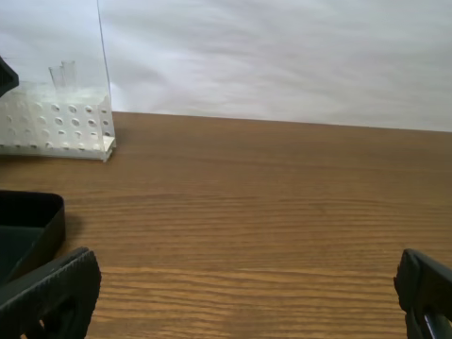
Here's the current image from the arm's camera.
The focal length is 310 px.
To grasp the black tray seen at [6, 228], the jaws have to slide left.
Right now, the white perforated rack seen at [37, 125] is 17.4 inches from the gripper tips.
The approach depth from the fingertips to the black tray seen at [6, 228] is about 7.3 inches.
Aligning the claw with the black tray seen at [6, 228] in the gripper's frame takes 10.4 inches left and 5.4 inches down.
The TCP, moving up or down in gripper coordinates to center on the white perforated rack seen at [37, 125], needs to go 2.7 inches down.
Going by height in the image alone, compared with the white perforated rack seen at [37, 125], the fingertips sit lower.
